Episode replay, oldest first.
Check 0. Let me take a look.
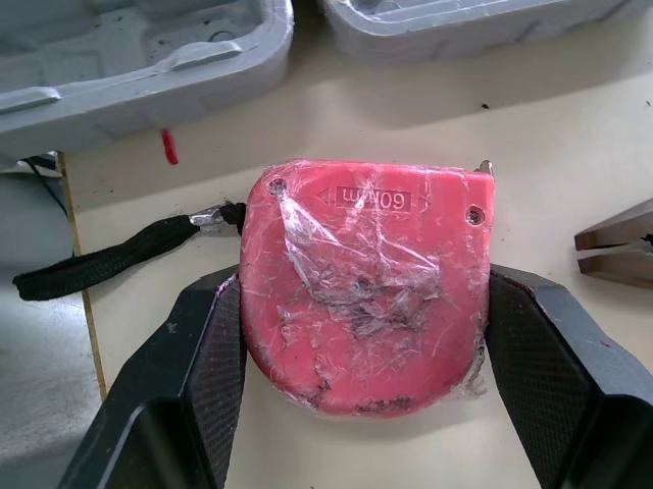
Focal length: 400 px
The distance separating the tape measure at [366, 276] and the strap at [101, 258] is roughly 2.7 inches.
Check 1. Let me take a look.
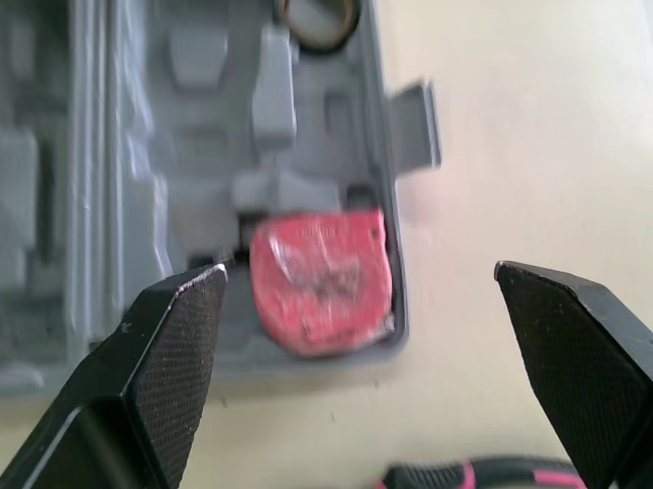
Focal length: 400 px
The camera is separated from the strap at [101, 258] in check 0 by 4.0 inches.
